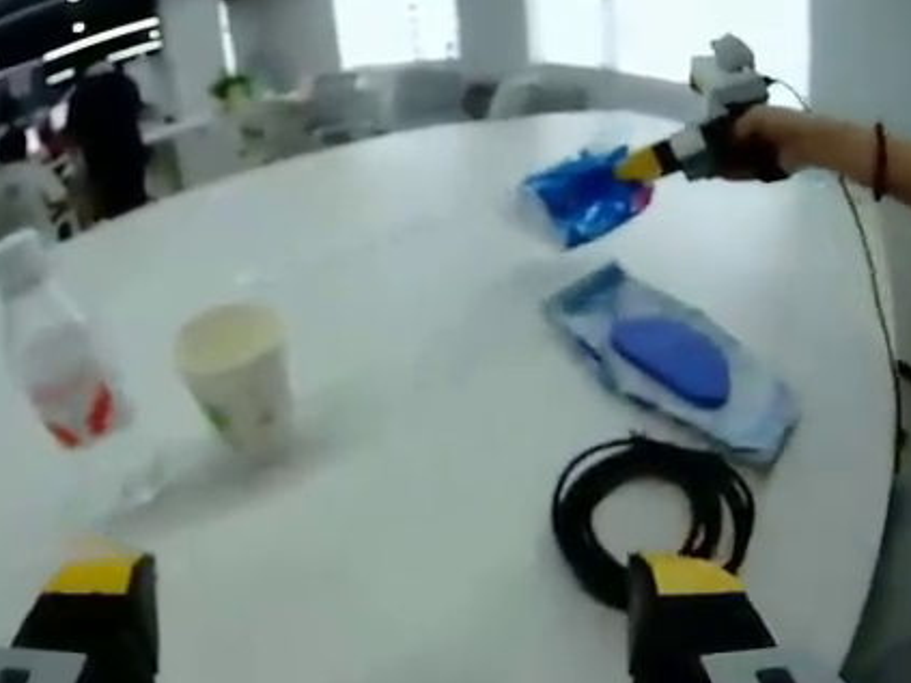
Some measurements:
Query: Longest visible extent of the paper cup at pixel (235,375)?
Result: about 9.2 cm
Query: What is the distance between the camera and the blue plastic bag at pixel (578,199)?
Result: about 34.9 cm
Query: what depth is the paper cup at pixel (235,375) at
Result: about 22.6 cm
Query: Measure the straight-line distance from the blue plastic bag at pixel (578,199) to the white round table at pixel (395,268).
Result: about 19.5 cm
